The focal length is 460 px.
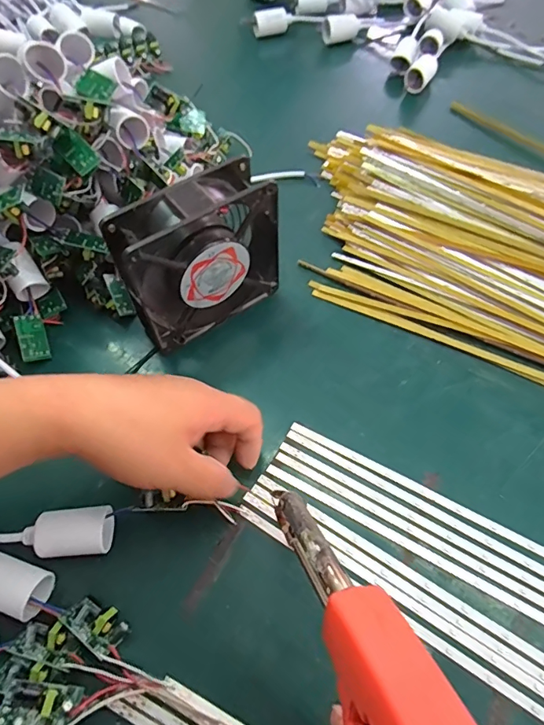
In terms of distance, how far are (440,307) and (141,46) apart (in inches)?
21.42

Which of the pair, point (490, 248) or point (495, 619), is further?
point (490, 248)

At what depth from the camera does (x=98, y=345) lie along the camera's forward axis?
39.8 cm

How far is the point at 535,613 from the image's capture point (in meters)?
0.28

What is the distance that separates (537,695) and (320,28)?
75.6cm

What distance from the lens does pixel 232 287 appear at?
0.37 metres

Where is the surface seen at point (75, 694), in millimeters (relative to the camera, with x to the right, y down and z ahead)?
(-108, 183, 254)

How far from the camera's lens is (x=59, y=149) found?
359 millimetres

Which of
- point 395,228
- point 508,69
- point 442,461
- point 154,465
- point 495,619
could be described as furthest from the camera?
point 508,69

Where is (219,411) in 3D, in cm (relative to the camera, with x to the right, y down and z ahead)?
(-3.2, 3.0, 28.2)

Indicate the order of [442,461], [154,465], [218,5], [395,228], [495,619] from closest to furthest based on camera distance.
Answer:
[154,465], [495,619], [442,461], [395,228], [218,5]

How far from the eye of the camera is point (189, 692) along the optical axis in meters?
0.26

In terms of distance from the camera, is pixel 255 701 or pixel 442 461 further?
pixel 442 461

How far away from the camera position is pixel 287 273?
429 millimetres

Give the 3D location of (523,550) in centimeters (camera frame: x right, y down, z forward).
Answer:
(16.5, 12.3, 30.2)

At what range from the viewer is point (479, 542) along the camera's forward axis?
306 mm

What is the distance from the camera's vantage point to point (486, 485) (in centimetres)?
32.5

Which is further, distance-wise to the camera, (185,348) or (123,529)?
(185,348)

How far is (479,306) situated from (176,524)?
0.30 meters

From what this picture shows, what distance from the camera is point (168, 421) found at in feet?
0.84

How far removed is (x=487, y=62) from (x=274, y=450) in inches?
24.45

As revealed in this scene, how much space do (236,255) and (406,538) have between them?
23.4 centimetres

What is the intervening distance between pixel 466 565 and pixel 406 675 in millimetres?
163
